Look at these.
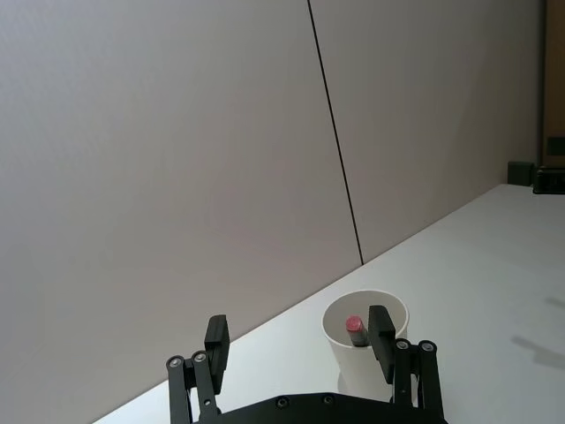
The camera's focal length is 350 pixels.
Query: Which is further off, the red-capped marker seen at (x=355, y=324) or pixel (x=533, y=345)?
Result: pixel (x=533, y=345)
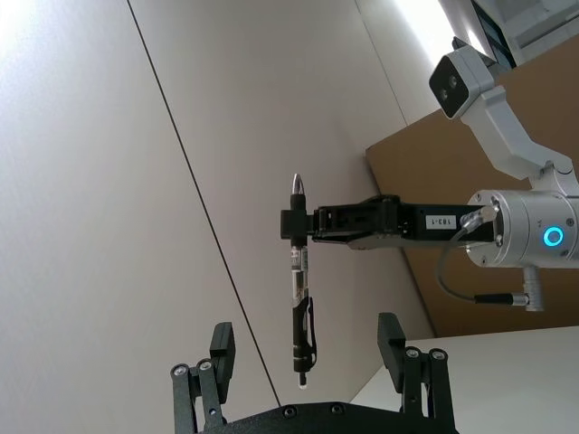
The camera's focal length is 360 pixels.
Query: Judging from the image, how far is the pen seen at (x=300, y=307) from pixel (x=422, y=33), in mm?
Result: 1701
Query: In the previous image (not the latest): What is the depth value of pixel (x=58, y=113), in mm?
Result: 381
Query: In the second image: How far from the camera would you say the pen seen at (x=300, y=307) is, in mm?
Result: 251
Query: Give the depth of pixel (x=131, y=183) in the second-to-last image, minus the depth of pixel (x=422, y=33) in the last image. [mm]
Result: -1162
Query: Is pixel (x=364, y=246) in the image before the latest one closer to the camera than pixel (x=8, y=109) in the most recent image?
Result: Nope.
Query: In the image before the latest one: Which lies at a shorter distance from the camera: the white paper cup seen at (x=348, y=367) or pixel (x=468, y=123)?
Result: white paper cup seen at (x=348, y=367)
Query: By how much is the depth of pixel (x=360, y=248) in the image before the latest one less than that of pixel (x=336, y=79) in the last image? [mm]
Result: 415
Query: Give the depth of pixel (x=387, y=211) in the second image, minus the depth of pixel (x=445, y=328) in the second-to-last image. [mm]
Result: -226
